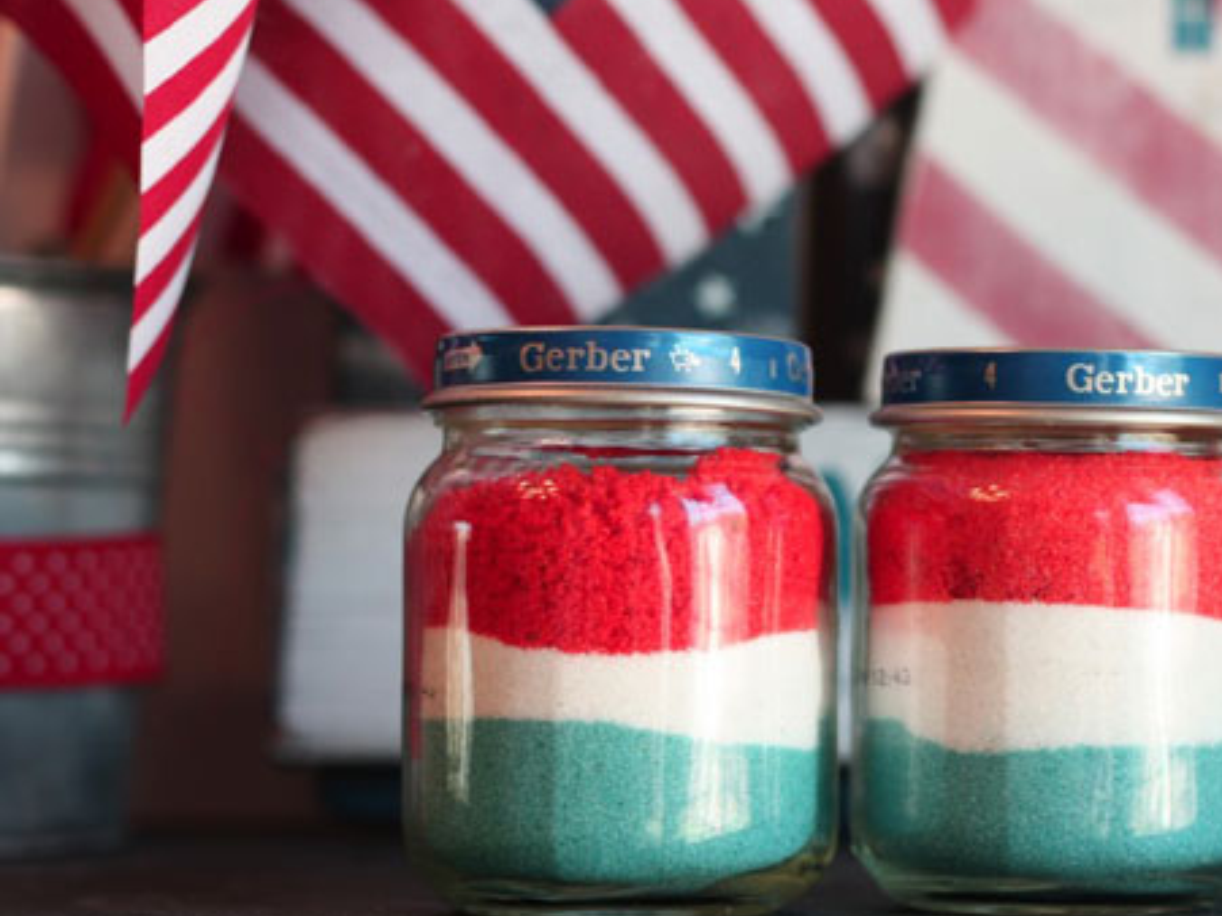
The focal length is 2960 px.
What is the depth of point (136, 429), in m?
0.490
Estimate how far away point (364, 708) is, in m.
0.521
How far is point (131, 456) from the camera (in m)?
0.488
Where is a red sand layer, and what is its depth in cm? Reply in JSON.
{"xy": [624, 554], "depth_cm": 38.6}
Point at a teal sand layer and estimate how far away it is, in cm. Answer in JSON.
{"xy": [613, 806], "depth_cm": 38.8}
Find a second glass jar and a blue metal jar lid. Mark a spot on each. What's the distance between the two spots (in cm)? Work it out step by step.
Second glass jar: at (1063, 632), depth ≈ 39.7 cm
Blue metal jar lid: at (624, 367), depth ≈ 39.2 cm
Offset in the image plane ≈ 6.8 cm
Depth offset = 39.7 - 39.2 = 0.5 cm
Total distance = √(offset in the image plane² + depth offset²) = √(6.8² + 0.5²) = 6.8 cm
